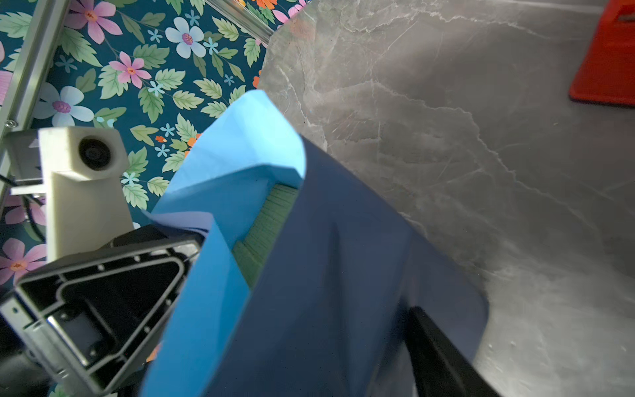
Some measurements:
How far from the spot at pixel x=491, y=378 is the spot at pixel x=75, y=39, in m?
0.832

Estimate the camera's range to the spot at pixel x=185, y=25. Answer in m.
0.575

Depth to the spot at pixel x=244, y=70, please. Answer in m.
0.683

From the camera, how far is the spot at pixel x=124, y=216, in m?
0.164

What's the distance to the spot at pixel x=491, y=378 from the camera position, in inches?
6.1

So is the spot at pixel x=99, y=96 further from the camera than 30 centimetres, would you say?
Yep.

